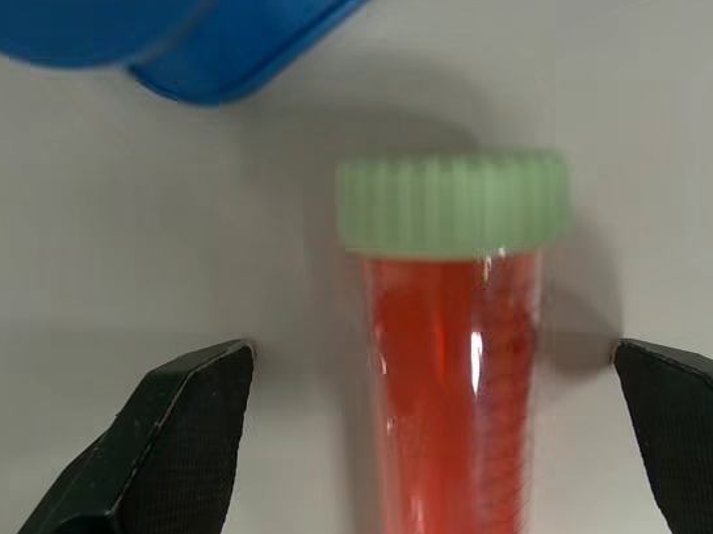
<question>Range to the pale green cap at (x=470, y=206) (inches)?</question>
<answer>approximately 2.9 in</answer>
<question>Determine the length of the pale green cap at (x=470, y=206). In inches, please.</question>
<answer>approximately 1.5 in</answer>
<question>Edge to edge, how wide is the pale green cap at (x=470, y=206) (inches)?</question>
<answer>approximately 0.6 in</answer>
